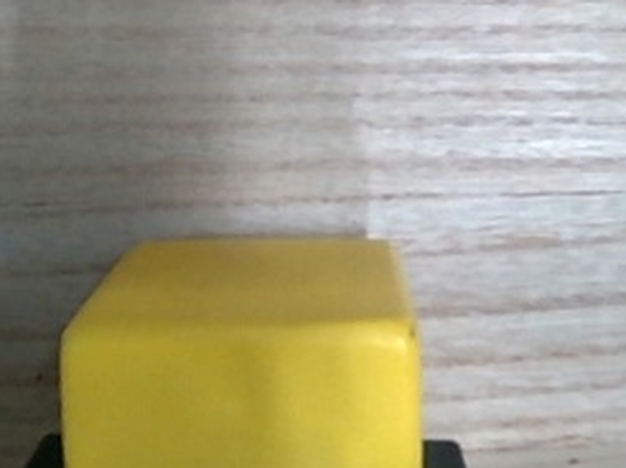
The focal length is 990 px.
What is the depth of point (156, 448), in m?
0.133
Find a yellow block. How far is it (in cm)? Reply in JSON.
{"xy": [240, 372], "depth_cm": 13.1}
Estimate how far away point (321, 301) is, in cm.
14.4
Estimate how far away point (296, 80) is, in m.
0.183
